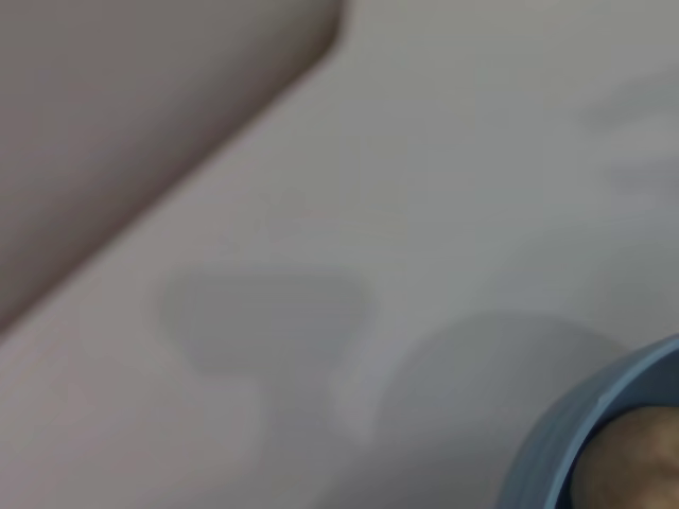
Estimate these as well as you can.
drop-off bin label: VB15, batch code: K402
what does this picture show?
a pale surface with soft shadows on it, part of a blue round container holding something tan at the lower right, and a blurry pale shape at the upper left.
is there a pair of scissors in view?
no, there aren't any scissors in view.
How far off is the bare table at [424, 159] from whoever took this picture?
about 36.3 centimeters
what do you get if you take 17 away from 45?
28
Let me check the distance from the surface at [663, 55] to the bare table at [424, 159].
about 16.2 centimeters
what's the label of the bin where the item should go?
it should go in the bin labelled VB15.
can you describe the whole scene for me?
most of the view is a plain, pale grey surface with several soft shadows across it. a blue rounded container with a tan, lumpy thing inside is cut off at the bottom right corner. a big out-of-focus pale shape fills the top left corner.
